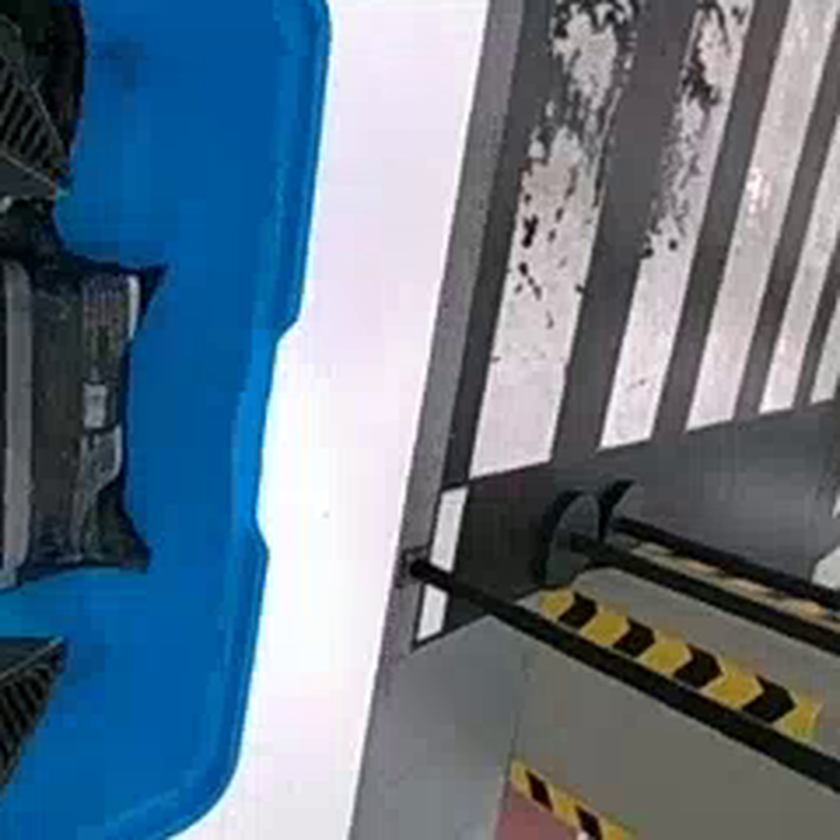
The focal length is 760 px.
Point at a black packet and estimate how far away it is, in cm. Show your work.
Position in the image: (19, 323)
Opposite edges: (26, 260), (26, 579)
Size in pixels = 579 - 260 = 319 px
Physical size ~ 11.0 cm
Distance = focal length * physical size / size in pixels = 760 * 11.0 / 319 = 26.2 cm
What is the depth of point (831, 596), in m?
2.165
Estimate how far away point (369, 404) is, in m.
0.429
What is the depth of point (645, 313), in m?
2.444
